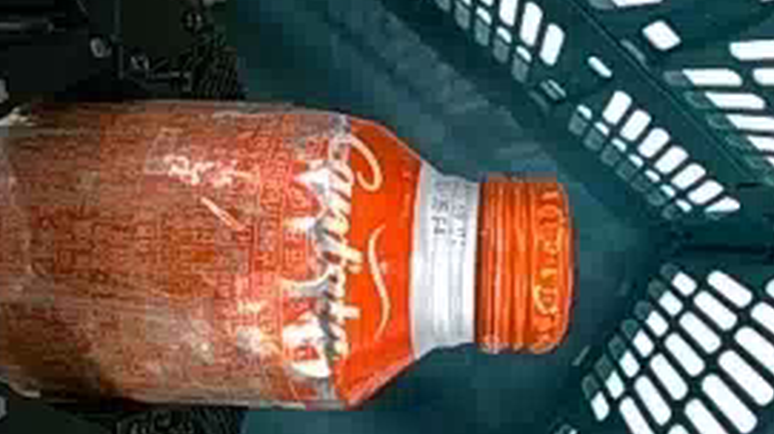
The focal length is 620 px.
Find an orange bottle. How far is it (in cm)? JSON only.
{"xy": [227, 255], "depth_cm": 12.1}
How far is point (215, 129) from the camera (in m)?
0.13
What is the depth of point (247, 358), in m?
0.12
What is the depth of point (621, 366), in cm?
34.4
